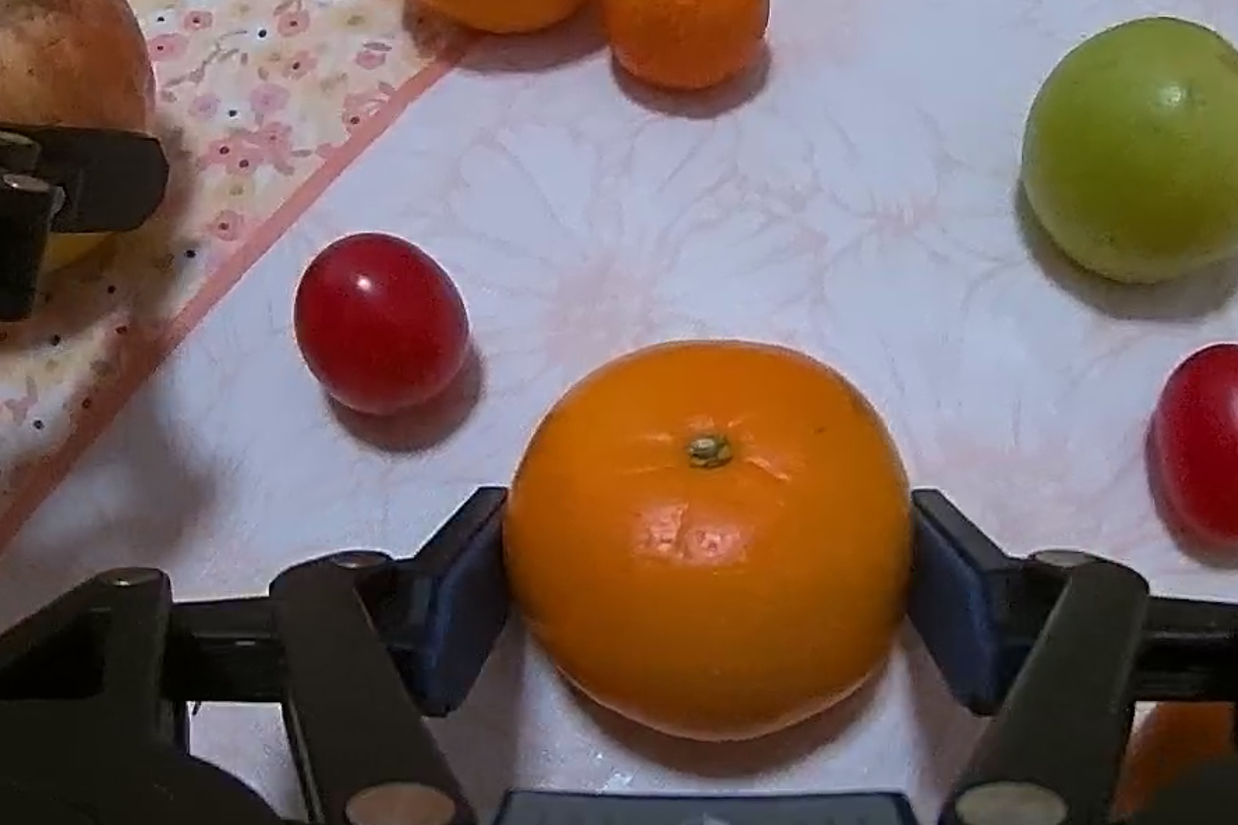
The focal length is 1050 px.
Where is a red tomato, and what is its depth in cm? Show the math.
Position in the image: (381, 321)
Edge pixels: (328, 246), (430, 399)
Span in the image = √((430 − 328)² + (399 − 246)²) = 184 px
Physical span ≈ 3.1 cm
Depth = focal length × physical span / span in the image = 1050 × 3.1 / 184 = 17.7 cm
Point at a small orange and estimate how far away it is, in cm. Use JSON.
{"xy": [706, 523], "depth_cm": 11.3}
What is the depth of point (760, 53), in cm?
23.7
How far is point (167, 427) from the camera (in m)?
0.178
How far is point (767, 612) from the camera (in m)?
0.111
